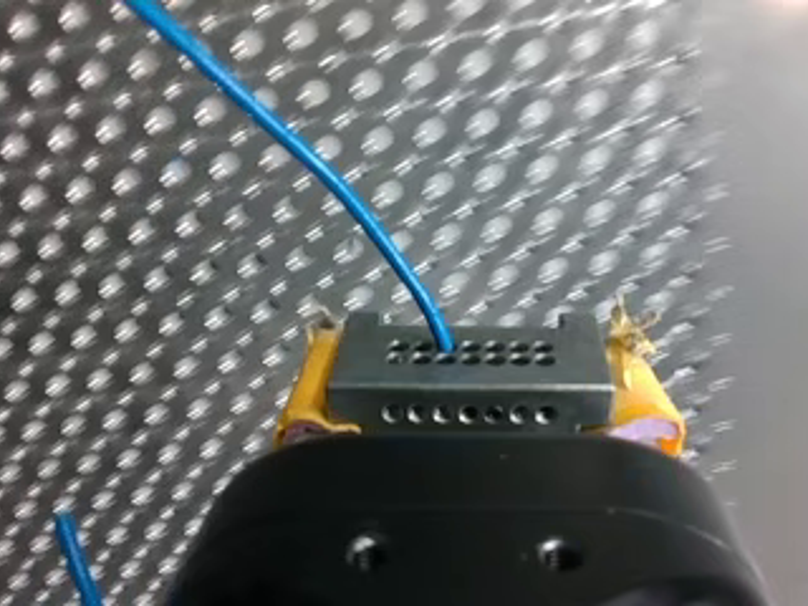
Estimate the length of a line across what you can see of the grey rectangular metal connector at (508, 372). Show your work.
Actual size ≈ 4.3 cm
Edges: (334, 372), (609, 372)
Size in the image = 609 - 334 = 275 px
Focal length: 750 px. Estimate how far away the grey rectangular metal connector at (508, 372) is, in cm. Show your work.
Depth = focal length × actual size / size in the image = 750 × 4.3 / 275 = 11.7 cm
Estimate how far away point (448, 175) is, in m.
0.288
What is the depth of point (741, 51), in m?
0.265
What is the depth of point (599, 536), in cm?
7.4
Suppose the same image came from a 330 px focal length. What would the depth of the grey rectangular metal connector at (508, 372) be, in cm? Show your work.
Depth = focal length × actual size / size in the image = 330 × 4.3 / 275 = 5.2 cm
